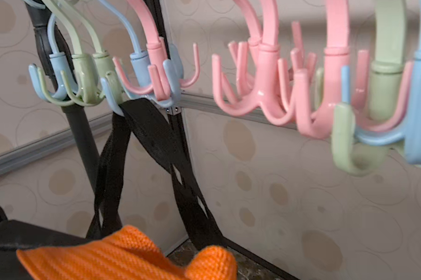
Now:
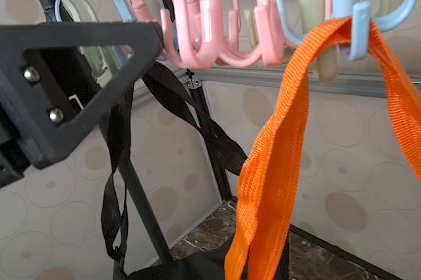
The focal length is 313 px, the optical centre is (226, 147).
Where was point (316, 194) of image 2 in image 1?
[292, 231]
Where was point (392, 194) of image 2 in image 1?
[370, 236]
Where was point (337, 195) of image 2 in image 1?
[314, 234]
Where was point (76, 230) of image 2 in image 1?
hidden
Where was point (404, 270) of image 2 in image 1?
out of view
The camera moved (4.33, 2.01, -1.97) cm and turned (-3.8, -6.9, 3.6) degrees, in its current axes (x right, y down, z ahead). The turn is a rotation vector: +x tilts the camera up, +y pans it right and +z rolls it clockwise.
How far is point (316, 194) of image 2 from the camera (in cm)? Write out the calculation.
Match in image 1: (292, 231)
Lens distortion: small, but non-square pixels can throw off triangulation
Estimated depth ~ 78.6 cm
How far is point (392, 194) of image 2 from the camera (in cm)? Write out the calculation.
Match in image 1: (370, 236)
Lens distortion: small, but non-square pixels can throw off triangulation
Estimated depth ~ 62.3 cm
